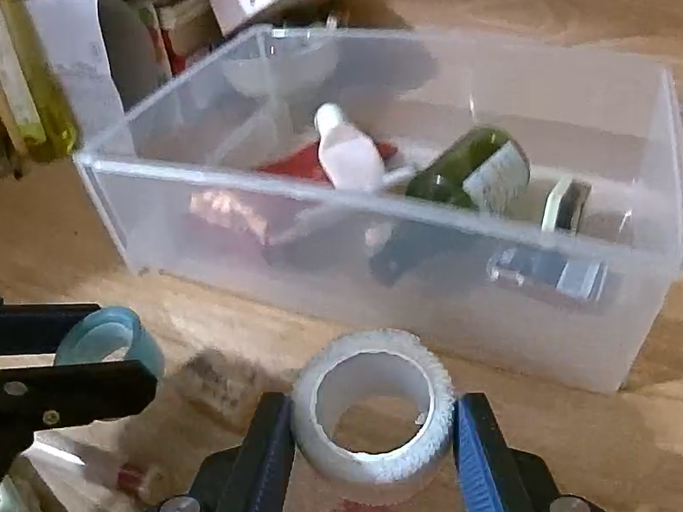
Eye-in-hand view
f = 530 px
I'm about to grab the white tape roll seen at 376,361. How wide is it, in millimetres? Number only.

38

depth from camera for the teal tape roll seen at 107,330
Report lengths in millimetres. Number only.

177

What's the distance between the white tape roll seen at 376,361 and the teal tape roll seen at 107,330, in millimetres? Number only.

108

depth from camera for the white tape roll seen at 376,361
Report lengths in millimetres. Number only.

129

